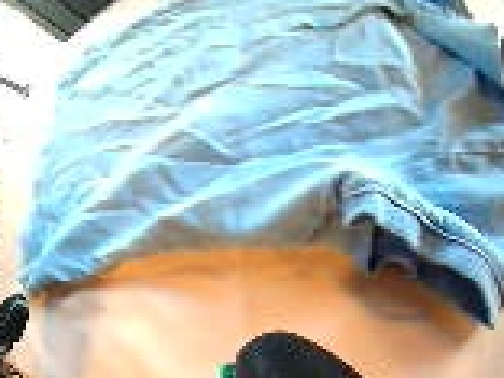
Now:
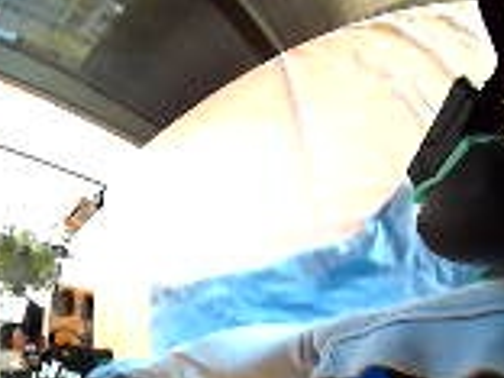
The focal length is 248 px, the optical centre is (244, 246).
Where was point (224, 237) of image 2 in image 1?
[117, 56]
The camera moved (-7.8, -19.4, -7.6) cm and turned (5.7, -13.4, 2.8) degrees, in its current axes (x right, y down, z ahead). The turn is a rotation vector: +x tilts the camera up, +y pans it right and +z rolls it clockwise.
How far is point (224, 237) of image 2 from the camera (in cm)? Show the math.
In image 1: (117, 56)
Lens distortion: too large to triangulate
Depth ≈ 37.6 cm
